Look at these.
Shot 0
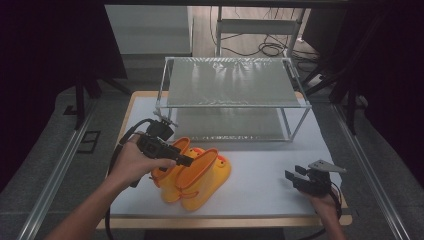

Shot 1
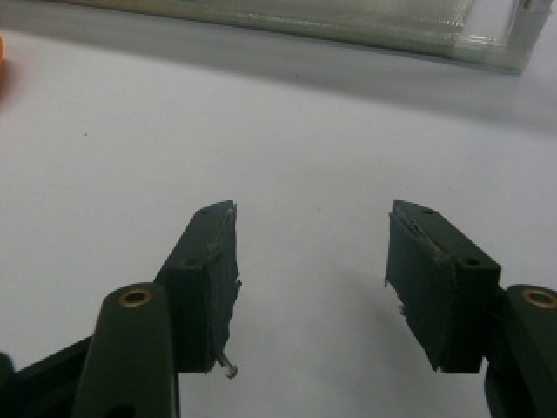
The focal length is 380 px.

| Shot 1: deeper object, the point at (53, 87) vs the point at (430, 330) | the point at (53, 87) |
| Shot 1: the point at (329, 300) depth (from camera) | 123 mm |
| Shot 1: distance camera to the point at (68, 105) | 204 mm |
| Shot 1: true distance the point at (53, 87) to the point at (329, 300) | 199 mm |
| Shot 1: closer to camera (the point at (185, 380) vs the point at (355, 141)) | the point at (185, 380) |
